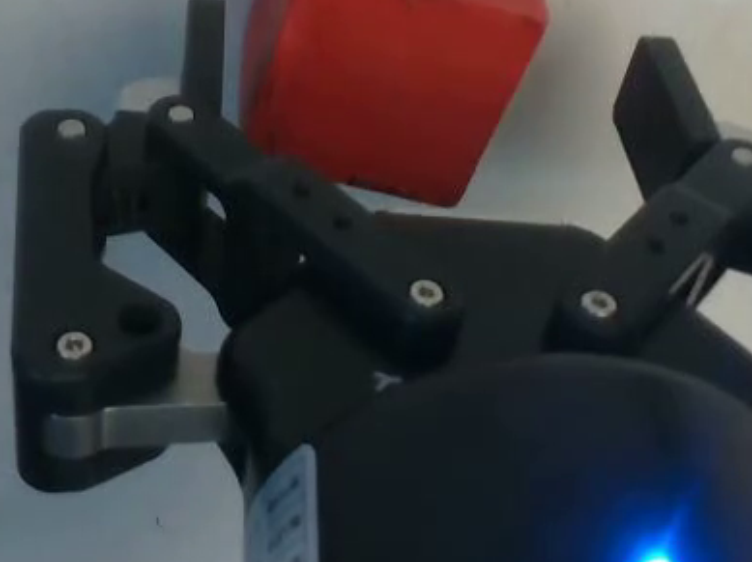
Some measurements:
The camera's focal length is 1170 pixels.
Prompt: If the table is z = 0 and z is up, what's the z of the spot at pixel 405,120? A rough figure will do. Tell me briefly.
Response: It's 5 centimetres up.

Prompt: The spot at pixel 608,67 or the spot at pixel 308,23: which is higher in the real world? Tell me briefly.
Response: It's the spot at pixel 308,23.

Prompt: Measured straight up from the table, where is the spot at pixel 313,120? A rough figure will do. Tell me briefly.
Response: Its height is 5 centimetres.

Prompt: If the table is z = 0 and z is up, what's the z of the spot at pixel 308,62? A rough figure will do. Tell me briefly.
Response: It's 5 centimetres up.

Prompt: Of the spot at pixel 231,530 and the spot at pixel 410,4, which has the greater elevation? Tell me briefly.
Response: It's the spot at pixel 410,4.

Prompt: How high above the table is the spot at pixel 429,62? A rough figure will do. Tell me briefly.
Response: Its height is 5 centimetres.

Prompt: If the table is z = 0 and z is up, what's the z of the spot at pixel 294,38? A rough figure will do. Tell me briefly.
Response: Its height is 5 centimetres.

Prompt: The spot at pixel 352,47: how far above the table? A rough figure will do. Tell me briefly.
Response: It's 5 centimetres up.

